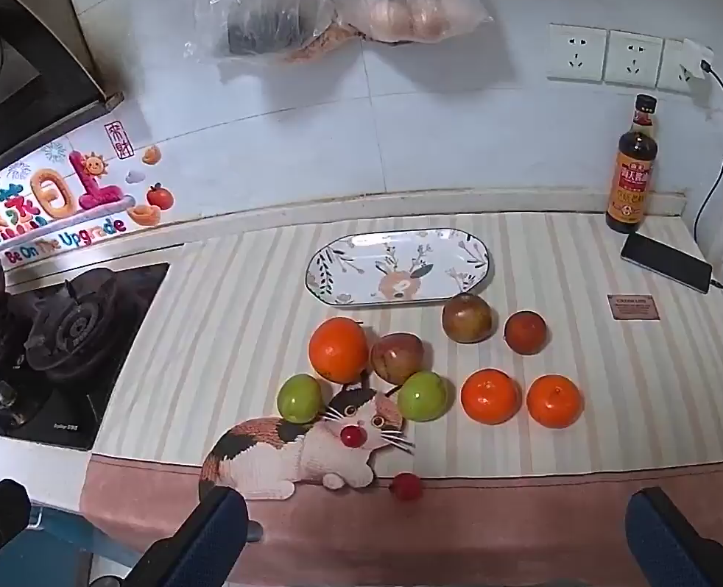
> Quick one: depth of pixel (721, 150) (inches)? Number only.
23.2
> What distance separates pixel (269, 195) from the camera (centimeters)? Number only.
82.9
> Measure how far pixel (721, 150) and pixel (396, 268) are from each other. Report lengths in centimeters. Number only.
61.7
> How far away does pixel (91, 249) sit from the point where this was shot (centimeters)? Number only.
95.4
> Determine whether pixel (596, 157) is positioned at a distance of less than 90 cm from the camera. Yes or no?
Yes
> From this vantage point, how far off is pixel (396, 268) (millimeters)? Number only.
709
